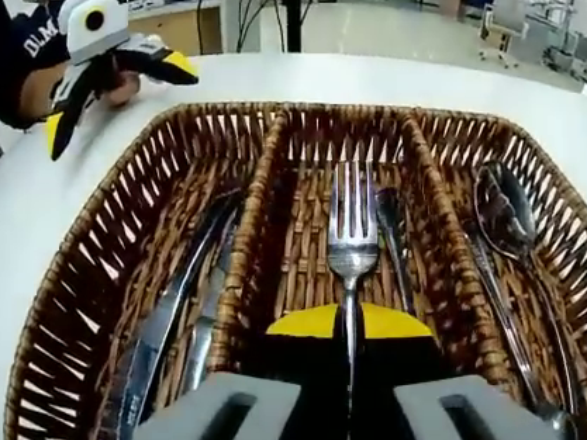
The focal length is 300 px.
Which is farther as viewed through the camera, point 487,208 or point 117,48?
point 117,48

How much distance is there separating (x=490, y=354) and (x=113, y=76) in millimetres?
402

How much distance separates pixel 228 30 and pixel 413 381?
194.8 cm

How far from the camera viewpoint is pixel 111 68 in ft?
0.884

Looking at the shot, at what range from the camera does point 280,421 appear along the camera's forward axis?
0.055 m

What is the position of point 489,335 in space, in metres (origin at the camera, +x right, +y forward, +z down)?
(0.059, 0.074, 0.040)

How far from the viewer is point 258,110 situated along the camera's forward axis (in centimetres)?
17.9

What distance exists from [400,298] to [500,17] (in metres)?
4.378

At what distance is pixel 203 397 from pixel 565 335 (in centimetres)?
15.3

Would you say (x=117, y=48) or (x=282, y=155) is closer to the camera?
(x=282, y=155)

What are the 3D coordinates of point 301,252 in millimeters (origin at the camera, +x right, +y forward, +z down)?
(4, 154, 17)

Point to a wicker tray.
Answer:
(90, 267)

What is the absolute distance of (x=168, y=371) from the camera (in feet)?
0.366

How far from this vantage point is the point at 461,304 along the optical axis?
9.4 centimetres

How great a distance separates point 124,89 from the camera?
29.5 cm

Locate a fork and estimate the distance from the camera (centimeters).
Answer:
[352,252], 14.3 centimeters

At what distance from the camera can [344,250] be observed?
0.144 metres

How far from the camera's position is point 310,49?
2839 millimetres

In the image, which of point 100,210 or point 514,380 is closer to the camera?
point 514,380
